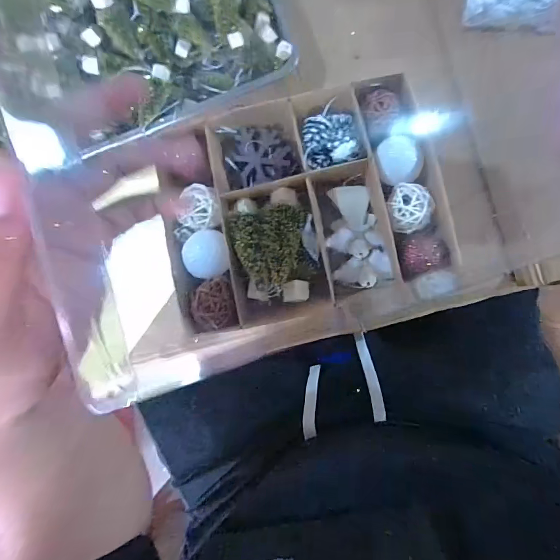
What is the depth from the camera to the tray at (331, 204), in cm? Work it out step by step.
Edge pixels: (166, 235), (441, 179)
Actual size parallel to the image plane ~ 22.2 cm
Apparent size = sqrt((441 - 166)**2 + (235 - 179)**2) = 281 px
Focal length ~ 360 px
Depth = focal length * actual size / apparent size = 360 * 22.2 / 281 = 28.4 cm
